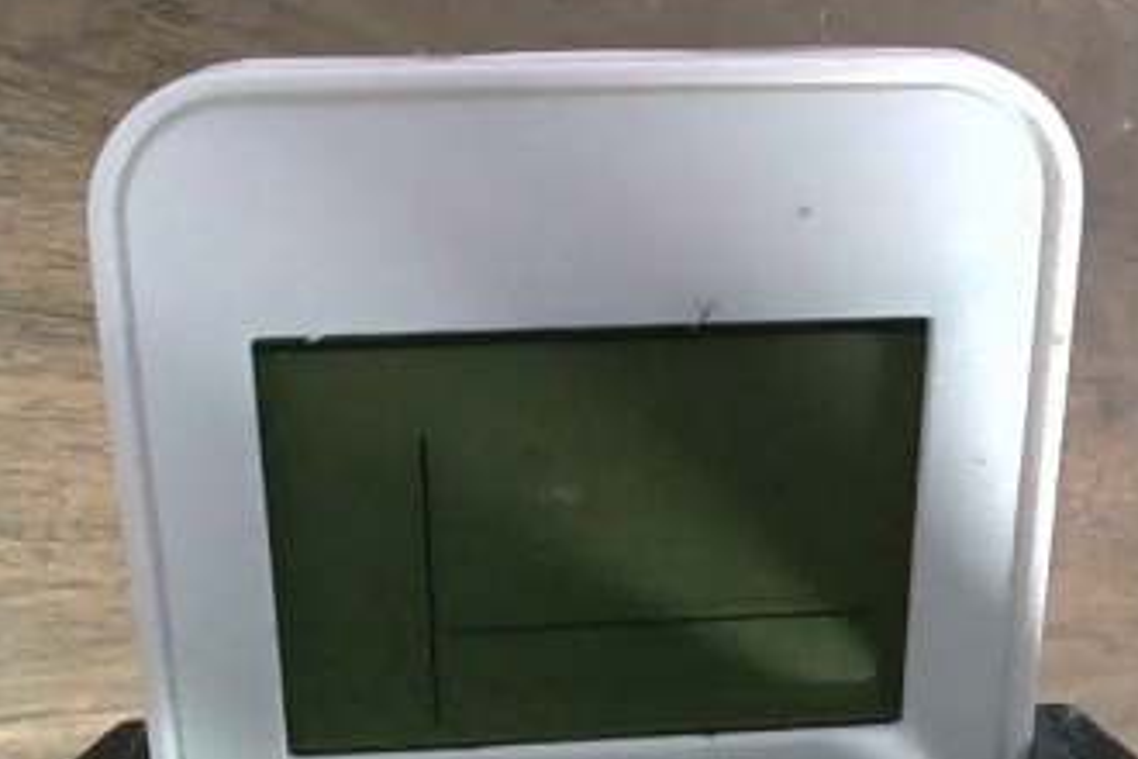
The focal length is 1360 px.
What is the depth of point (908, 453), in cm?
7.6
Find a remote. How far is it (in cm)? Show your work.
Pixel: (591, 495)
Edges: (132, 583), (1043, 583)
Size in pixels = 1043 - 132 = 911 px
Physical size: about 5.2 cm
Depth = focal length * physical size / size in pixels = 1360 * 5.2 / 911 = 7.8 cm
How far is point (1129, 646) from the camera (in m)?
0.486
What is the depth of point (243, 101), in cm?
6.7
